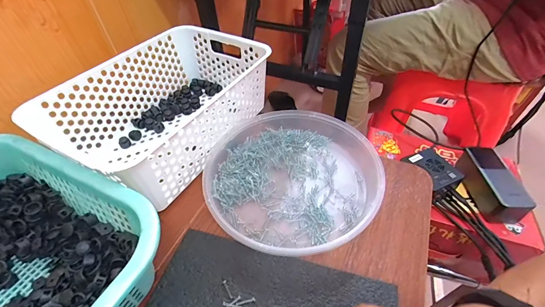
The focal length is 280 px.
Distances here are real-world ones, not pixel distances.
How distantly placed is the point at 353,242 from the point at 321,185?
0.295 feet

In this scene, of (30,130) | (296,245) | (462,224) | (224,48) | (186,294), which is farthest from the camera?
(224,48)

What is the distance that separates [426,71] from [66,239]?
78.6cm

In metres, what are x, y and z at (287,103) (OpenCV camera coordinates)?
(0.073, -0.234, 1.302)

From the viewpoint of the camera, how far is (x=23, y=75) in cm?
42.2

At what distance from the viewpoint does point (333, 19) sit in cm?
125.8

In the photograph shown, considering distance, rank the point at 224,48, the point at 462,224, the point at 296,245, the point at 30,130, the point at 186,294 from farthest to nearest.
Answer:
the point at 224,48 → the point at 462,224 → the point at 30,130 → the point at 296,245 → the point at 186,294

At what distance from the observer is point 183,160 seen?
1.185 ft

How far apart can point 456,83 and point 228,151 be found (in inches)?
24.49

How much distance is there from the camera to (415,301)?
288 millimetres

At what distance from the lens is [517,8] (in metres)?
0.543

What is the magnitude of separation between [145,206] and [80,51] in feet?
1.237

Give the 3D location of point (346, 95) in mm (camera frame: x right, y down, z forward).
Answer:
(173, -133, 632)

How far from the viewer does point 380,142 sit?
0.556 meters

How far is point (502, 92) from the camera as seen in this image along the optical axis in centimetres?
67.3

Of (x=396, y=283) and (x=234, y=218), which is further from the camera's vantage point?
(x=234, y=218)

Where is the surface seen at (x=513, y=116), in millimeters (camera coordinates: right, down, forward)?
(979, -149, 1076)

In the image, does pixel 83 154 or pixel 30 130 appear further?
pixel 83 154

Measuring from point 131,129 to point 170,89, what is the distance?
11.0cm

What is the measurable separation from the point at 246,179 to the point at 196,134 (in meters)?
0.092

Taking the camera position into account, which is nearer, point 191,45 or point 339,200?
point 339,200

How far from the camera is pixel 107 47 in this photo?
52.9 cm

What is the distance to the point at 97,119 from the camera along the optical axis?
444 mm
